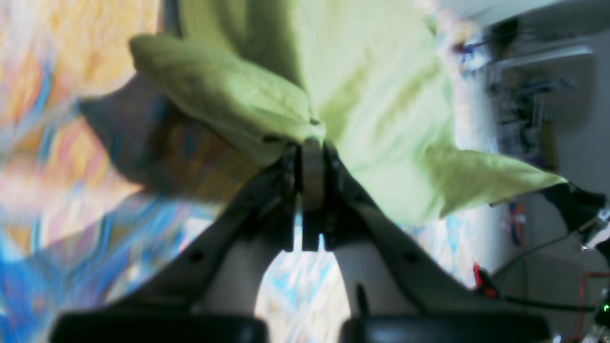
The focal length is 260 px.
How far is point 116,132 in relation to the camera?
0.566ft

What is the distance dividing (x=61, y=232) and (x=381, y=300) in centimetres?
18.0

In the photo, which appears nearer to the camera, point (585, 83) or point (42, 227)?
point (42, 227)

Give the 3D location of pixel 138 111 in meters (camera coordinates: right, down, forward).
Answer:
(-0.122, -0.045, 0.183)

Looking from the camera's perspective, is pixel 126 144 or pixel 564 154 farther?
pixel 564 154

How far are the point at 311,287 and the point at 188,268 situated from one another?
0.241 m

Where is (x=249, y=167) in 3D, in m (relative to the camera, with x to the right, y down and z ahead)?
(-0.056, -0.006, 0.241)

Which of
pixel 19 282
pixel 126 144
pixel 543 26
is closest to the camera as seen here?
pixel 19 282

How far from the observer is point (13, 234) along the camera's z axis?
0.439ft

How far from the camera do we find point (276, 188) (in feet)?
0.302

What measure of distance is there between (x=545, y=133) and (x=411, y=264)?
7.224ft

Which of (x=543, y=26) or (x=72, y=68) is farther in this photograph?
(x=543, y=26)

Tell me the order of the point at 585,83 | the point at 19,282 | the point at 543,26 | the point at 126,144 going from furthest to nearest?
1. the point at 585,83
2. the point at 543,26
3. the point at 126,144
4. the point at 19,282

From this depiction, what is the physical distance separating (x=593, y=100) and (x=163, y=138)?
2.259m

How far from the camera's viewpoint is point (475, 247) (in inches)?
29.31

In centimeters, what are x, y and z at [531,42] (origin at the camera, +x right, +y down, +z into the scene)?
(113.0, -67.2, 129.8)

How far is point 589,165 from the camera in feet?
5.020

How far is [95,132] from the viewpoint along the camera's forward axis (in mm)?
164

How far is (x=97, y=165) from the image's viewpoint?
16.3 centimetres

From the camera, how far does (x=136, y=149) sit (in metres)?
0.179

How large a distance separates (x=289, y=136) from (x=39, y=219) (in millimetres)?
149

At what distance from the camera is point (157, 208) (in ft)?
0.602

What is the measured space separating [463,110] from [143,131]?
90.5 centimetres
